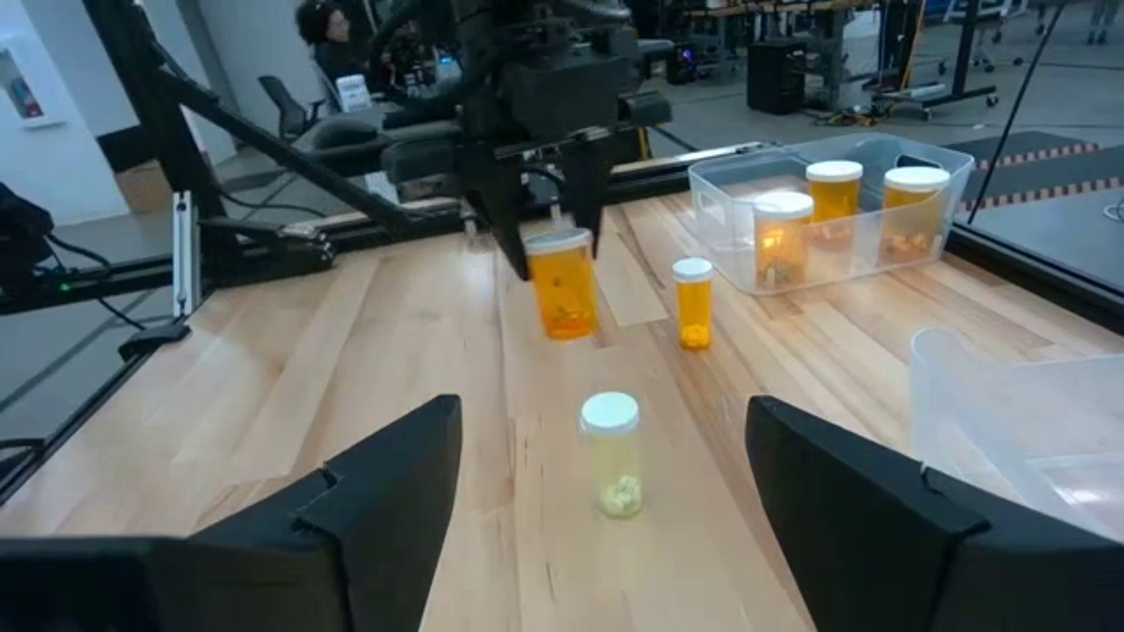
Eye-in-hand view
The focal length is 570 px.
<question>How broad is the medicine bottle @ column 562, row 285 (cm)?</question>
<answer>3.9 cm</answer>
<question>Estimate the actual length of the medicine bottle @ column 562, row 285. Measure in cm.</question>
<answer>7.7 cm</answer>
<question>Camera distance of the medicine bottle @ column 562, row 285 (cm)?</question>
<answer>37.5 cm</answer>
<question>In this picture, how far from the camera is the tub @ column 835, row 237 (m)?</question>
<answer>0.450 m</answer>
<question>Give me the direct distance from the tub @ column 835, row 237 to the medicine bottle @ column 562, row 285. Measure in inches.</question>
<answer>9.1 in</answer>
